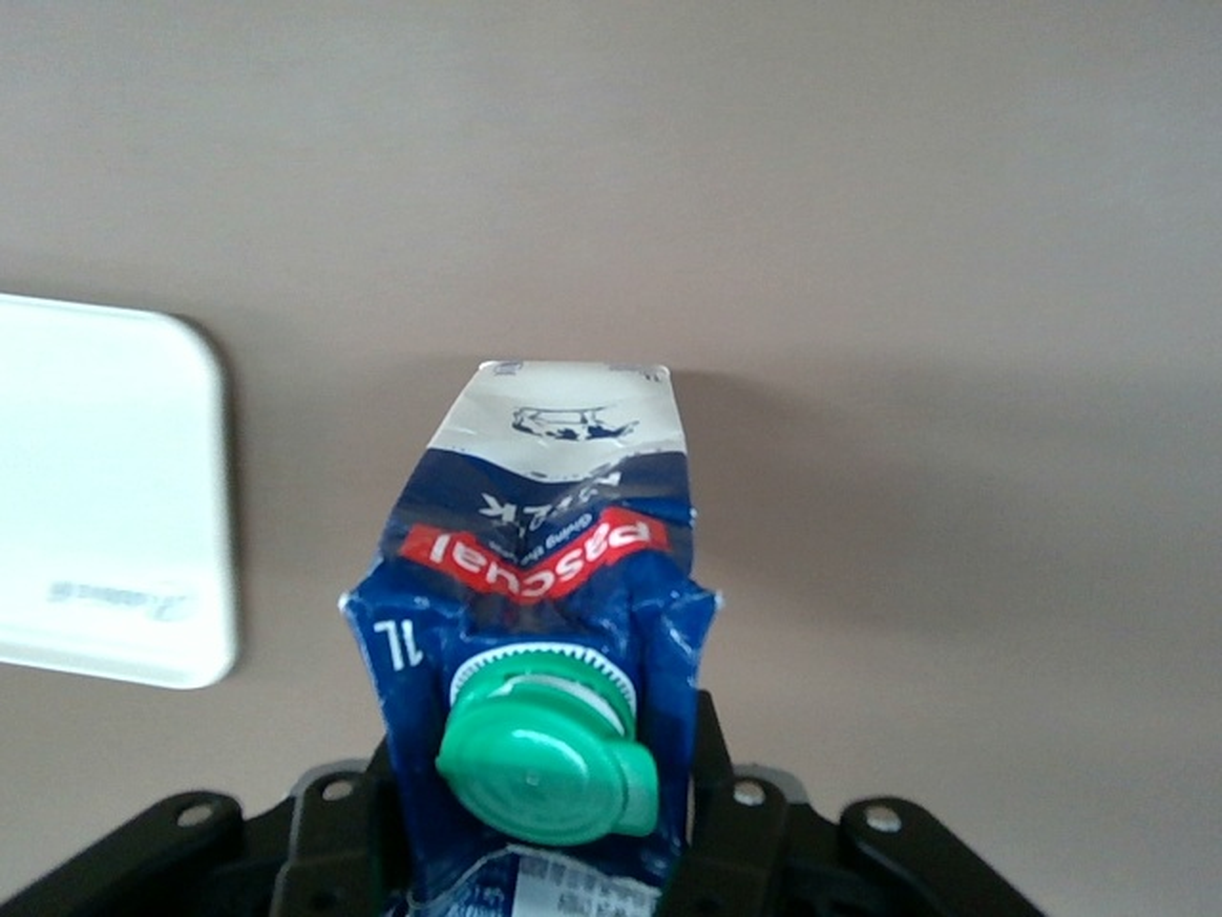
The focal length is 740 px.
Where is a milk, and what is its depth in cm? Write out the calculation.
Position in the image: (545, 633)
Edge pixels: (358, 639), (703, 639)
Size in the image = 703 − 358 = 345 px
Actual size ≈ 5.7 cm
Distance = focal length × actual size ÷ size in the image = 740 × 5.7 ÷ 345 = 12.2 cm
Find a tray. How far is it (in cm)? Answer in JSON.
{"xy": [105, 488], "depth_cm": 39.5}
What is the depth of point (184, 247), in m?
0.363
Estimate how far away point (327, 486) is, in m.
0.393
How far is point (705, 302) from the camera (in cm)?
34.6
